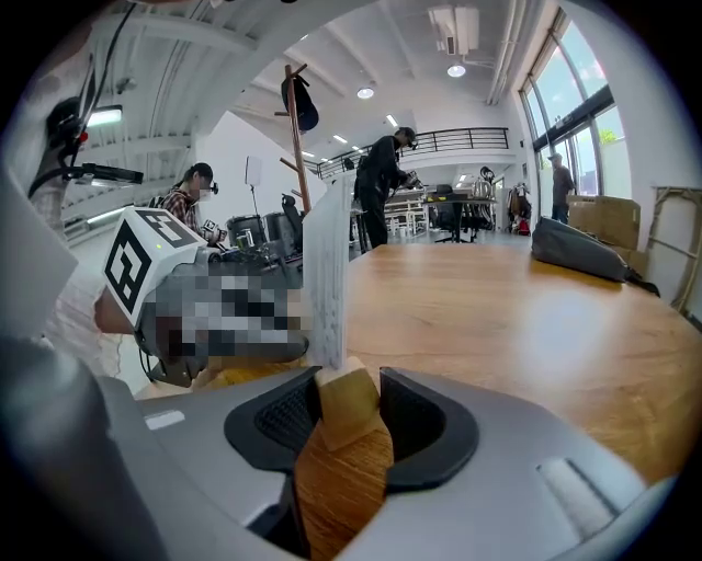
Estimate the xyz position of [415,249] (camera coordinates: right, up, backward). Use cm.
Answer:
(26.1, 13.9, -64.3)

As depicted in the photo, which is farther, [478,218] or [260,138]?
[260,138]

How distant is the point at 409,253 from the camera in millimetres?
582

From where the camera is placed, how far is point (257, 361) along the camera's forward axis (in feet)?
0.358

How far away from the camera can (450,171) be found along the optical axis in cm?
443.5

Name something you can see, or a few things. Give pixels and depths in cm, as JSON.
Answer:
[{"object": "block", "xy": [349, 402], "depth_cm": 9.2}, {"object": "coat stand", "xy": [296, 144], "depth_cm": 54.4}]

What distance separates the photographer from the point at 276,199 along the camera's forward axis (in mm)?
3143

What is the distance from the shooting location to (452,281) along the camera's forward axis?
1.033 ft

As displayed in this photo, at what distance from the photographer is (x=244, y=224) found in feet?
7.295

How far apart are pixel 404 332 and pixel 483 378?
10.1 centimetres

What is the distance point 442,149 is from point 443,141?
26.6 centimetres

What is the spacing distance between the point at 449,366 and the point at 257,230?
2.887m

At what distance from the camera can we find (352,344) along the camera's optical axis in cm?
19.0

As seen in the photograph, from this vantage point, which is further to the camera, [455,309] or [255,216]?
[255,216]

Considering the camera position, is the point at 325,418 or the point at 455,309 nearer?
the point at 325,418

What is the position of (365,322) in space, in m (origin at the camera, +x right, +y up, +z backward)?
(0.021, -0.056, -0.228)

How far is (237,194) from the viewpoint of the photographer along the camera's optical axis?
2.231 m

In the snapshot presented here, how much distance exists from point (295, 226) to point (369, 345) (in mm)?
2255
